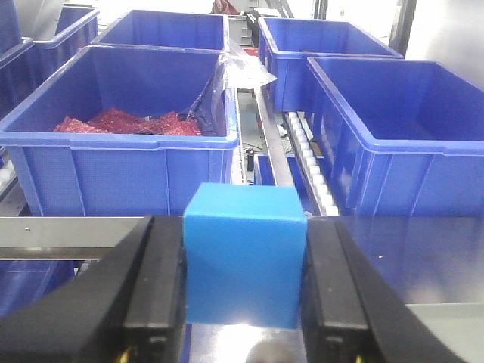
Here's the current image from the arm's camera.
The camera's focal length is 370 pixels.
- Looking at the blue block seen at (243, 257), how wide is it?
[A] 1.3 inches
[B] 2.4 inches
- A
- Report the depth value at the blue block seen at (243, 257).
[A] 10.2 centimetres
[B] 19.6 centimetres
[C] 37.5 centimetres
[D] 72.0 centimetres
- A
